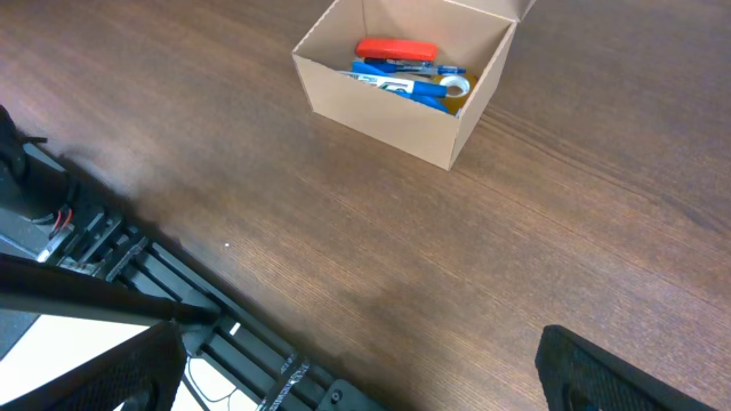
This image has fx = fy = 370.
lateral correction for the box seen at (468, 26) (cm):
right: 11.4
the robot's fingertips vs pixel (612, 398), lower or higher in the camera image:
higher
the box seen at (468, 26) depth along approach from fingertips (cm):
37.8
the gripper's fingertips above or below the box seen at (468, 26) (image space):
below
